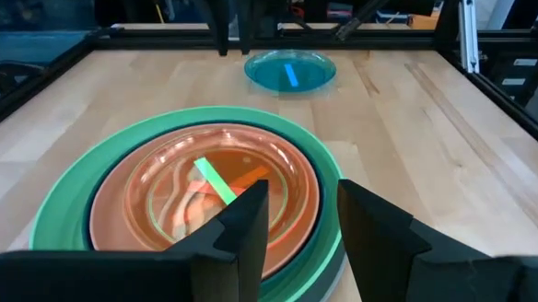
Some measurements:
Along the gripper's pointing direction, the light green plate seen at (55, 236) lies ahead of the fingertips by 8.3 centimetres.
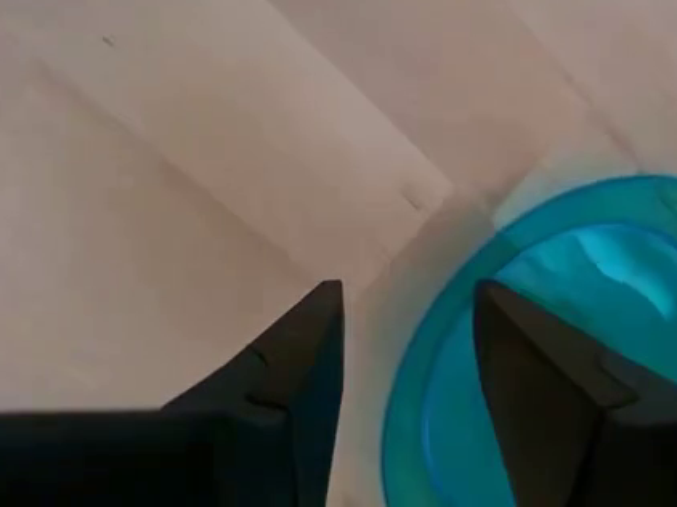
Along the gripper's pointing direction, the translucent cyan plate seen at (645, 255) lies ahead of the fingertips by 6.2 centimetres.
